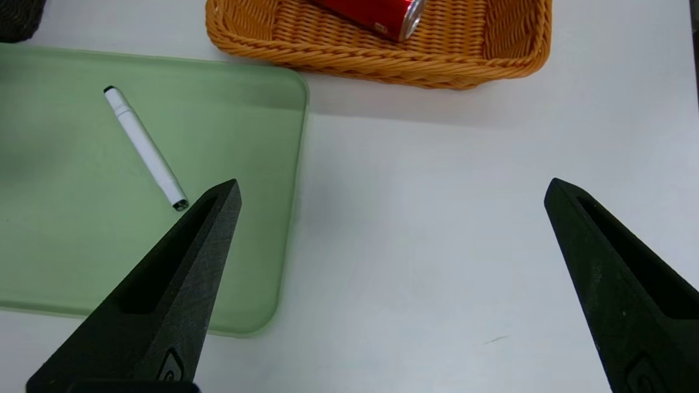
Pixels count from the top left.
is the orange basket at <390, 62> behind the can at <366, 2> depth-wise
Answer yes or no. No
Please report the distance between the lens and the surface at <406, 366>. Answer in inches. 13.8 inches
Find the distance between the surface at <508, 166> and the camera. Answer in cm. 40.0 centimetres
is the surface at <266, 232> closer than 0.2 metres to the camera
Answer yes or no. No
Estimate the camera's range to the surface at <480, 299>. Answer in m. 0.365 metres
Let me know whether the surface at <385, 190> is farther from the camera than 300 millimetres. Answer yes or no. Yes
